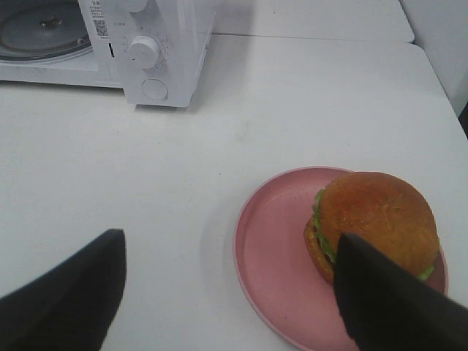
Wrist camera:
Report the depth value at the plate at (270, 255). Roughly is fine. about 37 centimeters
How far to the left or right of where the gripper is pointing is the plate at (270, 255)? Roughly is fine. right: 4 centimeters
